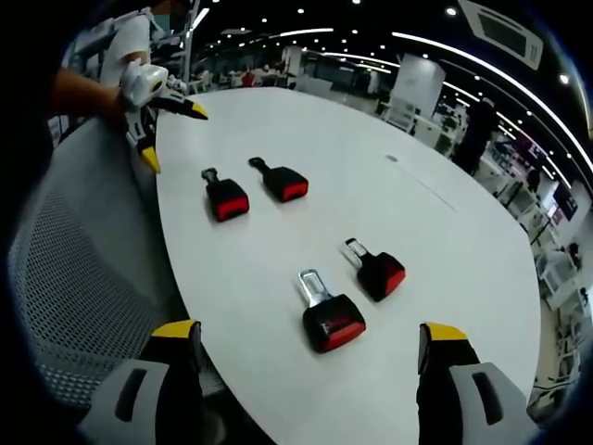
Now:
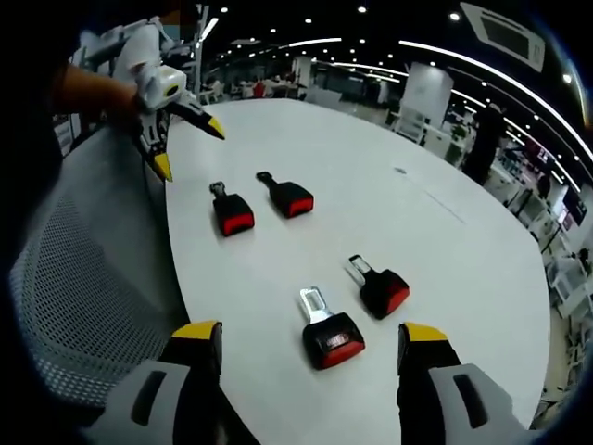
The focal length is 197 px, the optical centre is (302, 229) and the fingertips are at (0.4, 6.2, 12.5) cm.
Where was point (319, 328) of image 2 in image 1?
[319, 311]
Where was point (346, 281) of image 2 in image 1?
[343, 264]
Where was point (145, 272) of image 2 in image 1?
[138, 261]
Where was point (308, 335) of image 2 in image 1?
[308, 318]
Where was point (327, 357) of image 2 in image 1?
[329, 339]
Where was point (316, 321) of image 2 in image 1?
[315, 304]
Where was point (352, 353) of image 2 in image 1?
[353, 335]
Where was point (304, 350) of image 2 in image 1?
[305, 334]
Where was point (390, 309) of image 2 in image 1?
[388, 291]
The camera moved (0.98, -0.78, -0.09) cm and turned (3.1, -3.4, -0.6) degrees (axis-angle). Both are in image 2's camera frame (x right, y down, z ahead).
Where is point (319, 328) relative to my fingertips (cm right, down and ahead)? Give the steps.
Match in image 1: (319, 311)
Lens distortion: small
Without the rotation = (319, 311) rotated by (-3.1, 3.4, 0.6) degrees = (330, 325)
Parallax in x = 330 - 319 = 11 px
Pixels from centre = 330 - 302 = 28 px
Depth = (focal length * move right - pixels from centre * move ahead) / parallax = (197 * 0.98 - 28 * (-0.09)) / 11 = (193.06 - (-2.52)) / 11 = 195.58 / 11 = 17.8 cm
Right of the camera ≈ 1.7 cm
Down from the camera ≈ 9.8 cm
Offset = (right, down, depth) - fingertips = (1.7, 9.8, 17.8) - (0.4, 6.2, 12.5) = (1.3, 3.6, 5.3) cm
Between the fingers? no
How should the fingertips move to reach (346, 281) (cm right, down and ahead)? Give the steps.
Match in image 1: (343, 264)
Lens distortion: small
Without the rotation = (343, 264) rotated by (-3.1, 3.4, 0.6) degrees = (355, 276)
Parallax in x = 355 - 346 = 9 px, too small to triangulate
Depth ≈ 24.2 cm
Right of the camera ≈ 5.7 cm
Down from the camera ≈ 6.6 cm
Offset = (right, down, depth) - fingertips = (5.7, 6.6, 24.2) - (0.4, 6.2, 12.5) = (5.3, 0.4, 11.7) cm
Between the fingers? no
